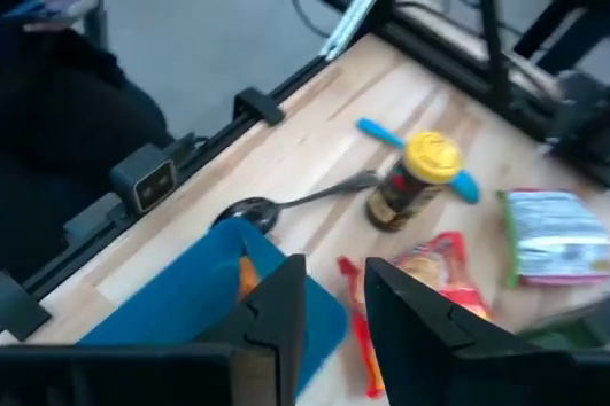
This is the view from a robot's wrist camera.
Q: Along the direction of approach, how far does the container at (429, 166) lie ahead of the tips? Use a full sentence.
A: Along the gripper's pointing direction, the container at (429, 166) lies ahead of the fingertips by 0.209 metres.
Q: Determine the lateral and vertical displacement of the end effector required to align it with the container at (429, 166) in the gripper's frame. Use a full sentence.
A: Aligning the claw with the container at (429, 166) in the gripper's own frame takes 0.095 metres right and 0.022 metres down.
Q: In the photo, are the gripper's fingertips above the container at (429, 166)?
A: No.
